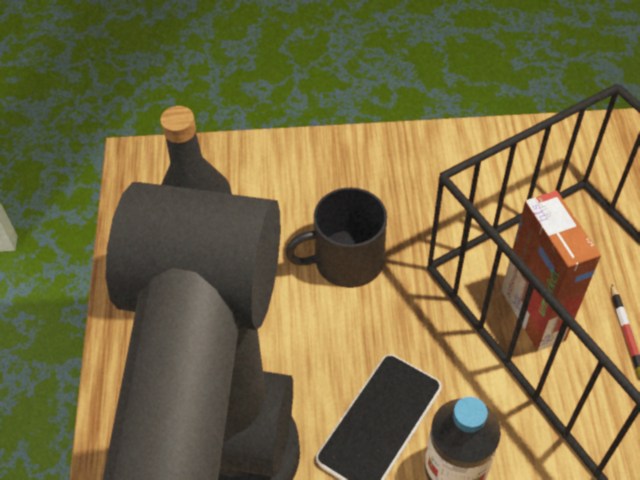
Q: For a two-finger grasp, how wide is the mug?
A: Just about 0.092 m.
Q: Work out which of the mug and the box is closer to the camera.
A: It's the box.
